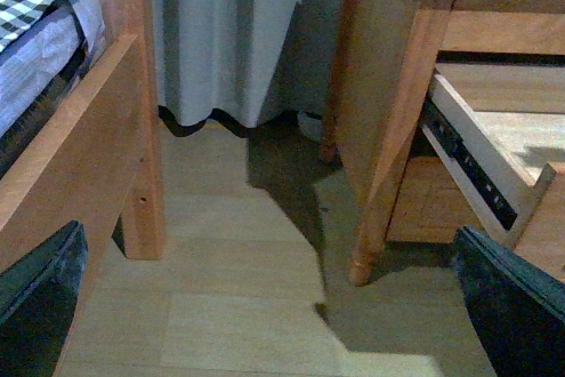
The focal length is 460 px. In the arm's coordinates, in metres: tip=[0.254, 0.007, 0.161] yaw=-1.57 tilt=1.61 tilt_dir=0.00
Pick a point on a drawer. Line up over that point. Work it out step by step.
Drawer: pixel (506, 127)
Where the gripper would land: below the image
Offset right in the image ≈ 0.261 m
Offset up in the image ≈ 0.304 m
Image right, in the arm's axes = (cos(yaw), sin(yaw)) = (cos(-1.57), sin(-1.57)) = (0.001, -1.000)
Image up, in the arm's axes = (-sin(yaw), cos(yaw)) = (1.000, 0.001)
Move = offset right × image right + offset up × image up = 0.261 × (0.001, -1.000) + 0.304 × (1.000, 0.001) = (0.304, -0.261) m
Target = tip + move = (0.254, 0.007) + (0.304, -0.261) = (0.558, -0.254) m
Distance to move = √(0.304² + (-0.261)²) = 0.401 m
Already lined up (within 0.02 m)? 0.401 ≥ 0.02, so no
